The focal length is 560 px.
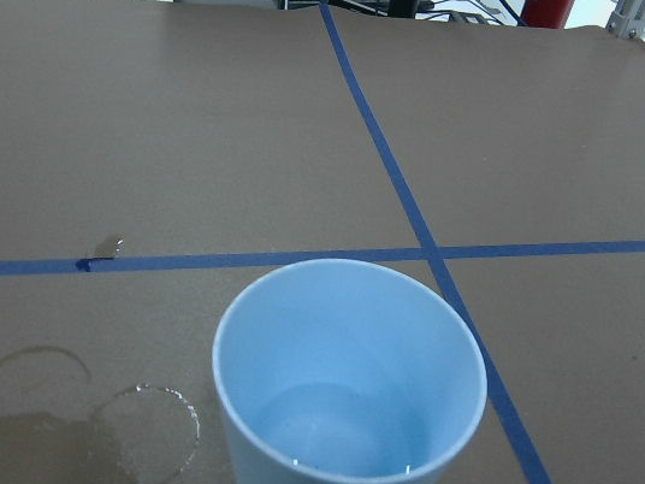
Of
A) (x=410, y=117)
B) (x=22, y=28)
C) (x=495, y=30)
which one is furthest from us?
(x=495, y=30)

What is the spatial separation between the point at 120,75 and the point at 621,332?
39.8 cm

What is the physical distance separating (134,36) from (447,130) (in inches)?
11.58

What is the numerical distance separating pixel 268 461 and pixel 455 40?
1.844 feet

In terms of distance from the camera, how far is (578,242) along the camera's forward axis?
0.349m

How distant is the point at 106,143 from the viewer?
36.8cm

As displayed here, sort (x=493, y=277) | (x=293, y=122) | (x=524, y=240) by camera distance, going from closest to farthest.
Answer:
(x=493, y=277) → (x=524, y=240) → (x=293, y=122)

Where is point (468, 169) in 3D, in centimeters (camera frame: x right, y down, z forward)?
(10.6, -5.3, 40.0)

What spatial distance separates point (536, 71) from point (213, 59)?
0.323 m

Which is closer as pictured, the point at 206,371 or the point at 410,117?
the point at 206,371

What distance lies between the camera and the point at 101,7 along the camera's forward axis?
54.7cm

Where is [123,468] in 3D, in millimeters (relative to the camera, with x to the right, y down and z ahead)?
(-74, 84, 210)

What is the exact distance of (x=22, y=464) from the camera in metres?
0.207

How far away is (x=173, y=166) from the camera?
359 mm

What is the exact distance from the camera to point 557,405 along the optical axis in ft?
0.833

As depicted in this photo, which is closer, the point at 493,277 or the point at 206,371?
the point at 206,371

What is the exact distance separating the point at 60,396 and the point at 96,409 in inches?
0.65

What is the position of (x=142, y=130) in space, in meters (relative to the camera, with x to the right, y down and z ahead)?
(-0.124, -0.077, 0.386)

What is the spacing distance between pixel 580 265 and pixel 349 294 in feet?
0.670

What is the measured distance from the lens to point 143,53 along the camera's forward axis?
18.90 inches

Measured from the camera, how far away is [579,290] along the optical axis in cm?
31.5

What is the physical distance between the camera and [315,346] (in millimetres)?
204
